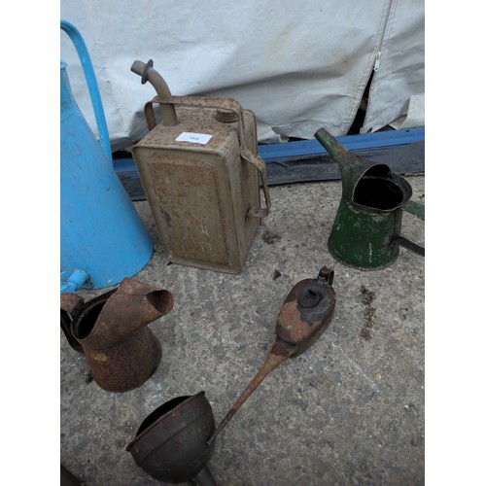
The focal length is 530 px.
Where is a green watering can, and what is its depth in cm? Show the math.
Pixel: (368, 210)
Edges: (324, 128), (384, 266)
Apparent size = sqrt((384 - 324)^2 + (266 - 128)^2) = 150 px
True size: about 27.3 cm
Distance = focal length * true size / apparent size = 530 * 27.3 / 150 = 96.5 cm
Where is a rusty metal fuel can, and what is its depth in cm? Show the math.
Pixel: (201, 177)
Edges: (151, 60), (226, 272)
Apparent size = sqrt((226 - 151)^2 + (272 - 60)^2) = 225 px
True size: about 38.0 cm
Distance = focal length * true size / apparent size = 530 * 38.0 / 225 = 89.5 cm
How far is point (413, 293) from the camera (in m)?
0.950
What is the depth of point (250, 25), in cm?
108.3
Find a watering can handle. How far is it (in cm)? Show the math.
Pixel: (91, 85)
Edges: (70, 22), (111, 162)
Apparent size = sqrt((111 - 70)^2 + (162 - 22)^2) = 146 px
True size: about 24.2 cm
Distance = focal length * true size / apparent size = 530 * 24.2 / 146 = 87.8 cm
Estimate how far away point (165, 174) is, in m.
0.882
